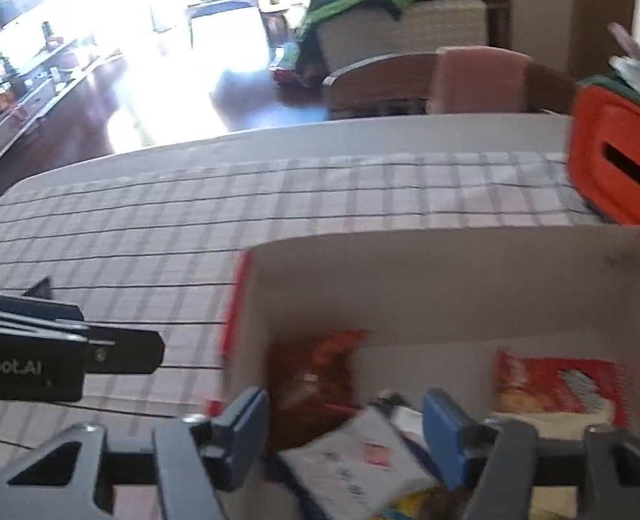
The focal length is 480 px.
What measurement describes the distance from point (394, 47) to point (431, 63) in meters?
1.20

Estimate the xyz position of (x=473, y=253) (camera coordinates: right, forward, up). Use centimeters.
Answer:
(10.2, 31.0, 0.5)

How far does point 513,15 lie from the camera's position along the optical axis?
1.82 metres

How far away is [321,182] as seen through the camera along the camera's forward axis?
55.7 cm

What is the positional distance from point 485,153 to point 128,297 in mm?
443

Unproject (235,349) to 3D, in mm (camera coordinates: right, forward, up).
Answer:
(-48, 265, -50)

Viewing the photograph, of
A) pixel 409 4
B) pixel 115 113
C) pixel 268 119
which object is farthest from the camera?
pixel 115 113

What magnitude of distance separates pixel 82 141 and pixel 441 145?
9.670 feet

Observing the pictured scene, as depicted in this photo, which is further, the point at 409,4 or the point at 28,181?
the point at 409,4

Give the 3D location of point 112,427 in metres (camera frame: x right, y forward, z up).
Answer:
(-0.170, 0.350, -0.133)

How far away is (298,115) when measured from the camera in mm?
2500

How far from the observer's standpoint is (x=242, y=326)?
0.935 feet

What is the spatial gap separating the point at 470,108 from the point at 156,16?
4.47 m

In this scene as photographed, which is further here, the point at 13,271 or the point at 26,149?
the point at 26,149

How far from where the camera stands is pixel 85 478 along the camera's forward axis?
0.07 m

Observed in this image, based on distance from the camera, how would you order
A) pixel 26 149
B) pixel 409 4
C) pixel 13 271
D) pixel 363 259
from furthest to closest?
pixel 26 149
pixel 409 4
pixel 13 271
pixel 363 259

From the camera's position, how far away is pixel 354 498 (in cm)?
23.9

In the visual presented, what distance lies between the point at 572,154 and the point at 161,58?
13.582ft

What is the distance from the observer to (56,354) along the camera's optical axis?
119 mm

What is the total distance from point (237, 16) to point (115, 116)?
1.29 m

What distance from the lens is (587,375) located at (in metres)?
0.29

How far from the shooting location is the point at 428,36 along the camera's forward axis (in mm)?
1785

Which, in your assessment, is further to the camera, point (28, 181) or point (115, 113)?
point (115, 113)
